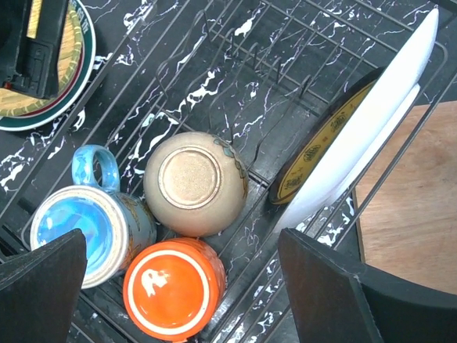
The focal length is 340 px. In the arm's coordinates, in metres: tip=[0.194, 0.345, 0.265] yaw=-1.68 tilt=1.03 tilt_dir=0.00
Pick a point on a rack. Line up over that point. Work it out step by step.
Rack: pixel (261, 64)
Where the gripper would land: (220, 238)
Gap right in the image ≈ 0.053 m
Gap up in the image ≈ 0.205 m
Image right, in the arm's axes = (cos(yaw), sin(yaw)) = (cos(-1.68), sin(-1.68)) = (-0.109, -0.994)
Image up, in the arm's axes = (-sin(yaw), cos(yaw)) = (0.994, -0.109)
Move = gap right · image right + gap up · image up = 0.053 · (-0.109, -0.994) + 0.205 · (0.994, -0.109) = (0.198, -0.075) m
New position = tip + move = (0.194, 0.345) + (0.198, -0.075) = (0.392, 0.270) m
Length of the move = √(0.198² + (-0.075)²) = 0.212 m
Already lined up (within 0.02 m)? 0.212 ≥ 0.02, so no
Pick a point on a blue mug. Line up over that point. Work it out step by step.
Blue mug: pixel (88, 207)
Where the gripper would land: (220, 238)
Gap right in the image ≈ -0.095 m
Gap up in the image ≈ 0.025 m
Image right, in the arm's axes = (cos(yaw), sin(yaw)) = (cos(-1.68), sin(-1.68)) = (-0.109, -0.994)
Image up, in the arm's axes = (-sin(yaw), cos(yaw)) = (0.994, -0.109)
Move = gap right · image right + gap up · image up = -0.095 · (-0.109, -0.994) + 0.025 · (0.994, -0.109) = (0.035, 0.092) m
New position = tip + move = (0.194, 0.345) + (0.035, 0.092) = (0.229, 0.437) m
Length of the move = √(0.035² + 0.092²) = 0.098 m
Already lined up (within 0.02 m)? 0.098 ≥ 0.02, so no
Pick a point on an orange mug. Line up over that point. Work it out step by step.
Orange mug: pixel (174, 287)
Where the gripper would land: (220, 238)
Gap right in the image ≈ -0.033 m
Gap up in the image ≈ -0.042 m
Image right, in the arm's axes = (cos(yaw), sin(yaw)) = (cos(-1.68), sin(-1.68)) = (-0.109, -0.994)
Image up, in the arm's axes = (-sin(yaw), cos(yaw)) = (0.994, -0.109)
Move = gap right · image right + gap up · image up = -0.033 · (-0.109, -0.994) + (-0.042) · (0.994, -0.109) = (-0.038, 0.037) m
New position = tip + move = (0.194, 0.345) + (-0.038, 0.037) = (0.156, 0.382) m
Length of the move = √((-0.038)² + 0.037²) = 0.053 m
Already lined up (within 0.02 m)? 0.053 ≥ 0.02, so no
